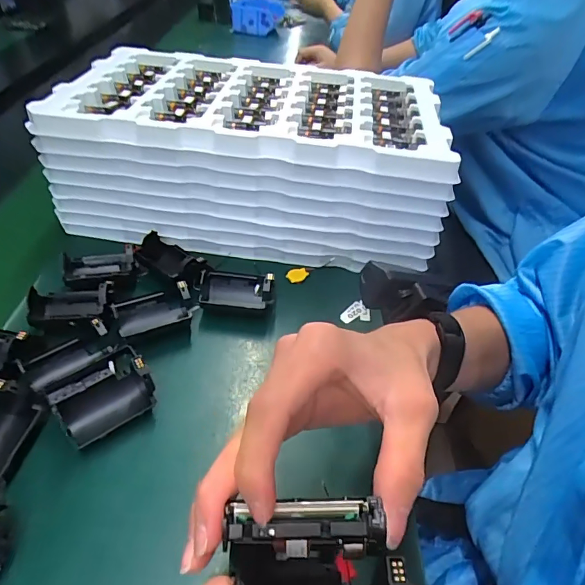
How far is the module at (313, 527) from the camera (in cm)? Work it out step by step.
Edges: (223, 529), (386, 528)
True size ≈ 7.0 cm
Size in the image = sqrt((386 - 223)^2 + (529 - 528)^2) = 163 px
Focal length ≈ 430 px
Depth = focal length * true size / size in the image = 430 * 7.0 / 163 = 18.5 cm
